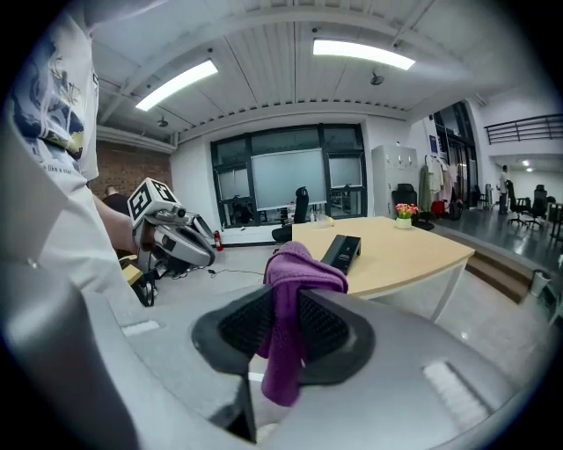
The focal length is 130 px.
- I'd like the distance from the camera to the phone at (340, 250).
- ~0.50 m
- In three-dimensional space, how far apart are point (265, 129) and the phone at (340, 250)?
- ~2.97 m
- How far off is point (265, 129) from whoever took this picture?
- ~2.48 m
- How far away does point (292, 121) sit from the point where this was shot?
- ~2.28 m
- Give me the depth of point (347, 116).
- ~2.08 m
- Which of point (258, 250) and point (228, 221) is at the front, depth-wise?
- point (258, 250)
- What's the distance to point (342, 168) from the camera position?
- ~2.62 m
